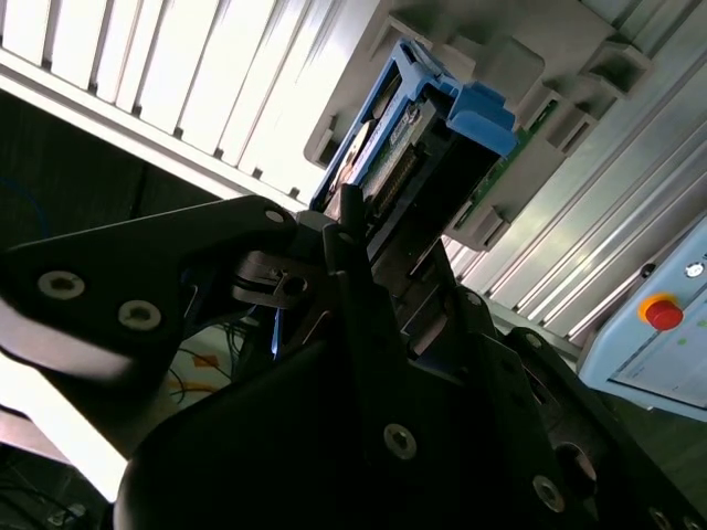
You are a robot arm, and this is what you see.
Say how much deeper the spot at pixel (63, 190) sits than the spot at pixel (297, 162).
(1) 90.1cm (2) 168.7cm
(1) 90.1cm
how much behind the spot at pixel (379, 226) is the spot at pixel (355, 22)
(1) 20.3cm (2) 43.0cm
(1) 20.3cm
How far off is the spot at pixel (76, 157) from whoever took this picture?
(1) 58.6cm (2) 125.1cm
(2) 125.1cm
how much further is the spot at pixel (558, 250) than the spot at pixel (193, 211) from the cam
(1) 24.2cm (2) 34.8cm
(2) 34.8cm
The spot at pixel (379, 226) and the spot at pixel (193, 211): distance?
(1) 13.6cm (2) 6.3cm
(2) 6.3cm
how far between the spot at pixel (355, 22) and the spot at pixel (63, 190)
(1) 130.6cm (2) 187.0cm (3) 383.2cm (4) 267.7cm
(1) 130.6cm
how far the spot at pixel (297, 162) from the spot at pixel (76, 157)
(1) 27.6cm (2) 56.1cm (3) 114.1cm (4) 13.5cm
(3) 114.1cm
